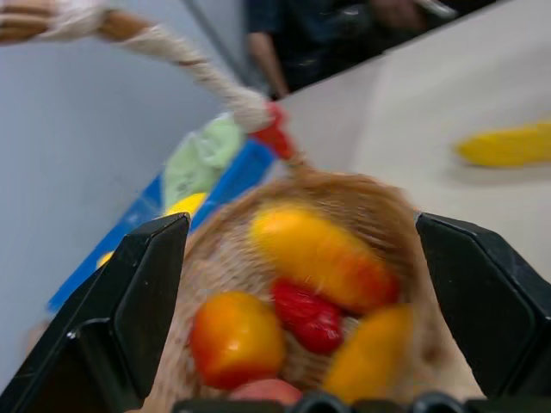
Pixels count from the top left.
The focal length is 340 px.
Input: Check whether the distance from the camera to the spot at (153, 372) exceeds 0.1 m.
Options: No | Yes
Output: No
Input: Quick check: how far is the spot at (192, 196) from the spot at (174, 208)?
Options: 0.054 m | 0.018 m | 0.031 m
Output: 0.031 m
Input: How much further from the lens than the spot at (508, 149) is the spot at (192, 196)?
Options: 0.207 m | 0.422 m
Output: 0.207 m
